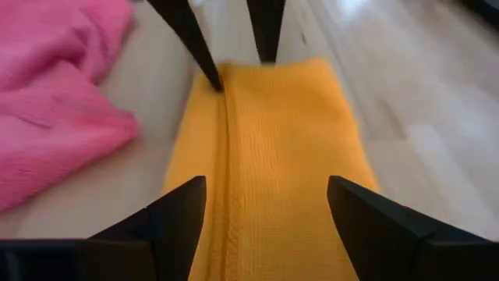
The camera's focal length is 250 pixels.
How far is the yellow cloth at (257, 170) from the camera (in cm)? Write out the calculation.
True size ≈ 11.8 cm
Edges: (168, 170), (370, 170)
Apparent size = 370 − 168 = 202 px
Depth = focal length × true size ÷ apparent size = 250 × 11.8 ÷ 202 = 14.6 cm
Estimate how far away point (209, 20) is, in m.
0.269
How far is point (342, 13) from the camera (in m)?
0.285
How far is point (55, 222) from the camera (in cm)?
13.0
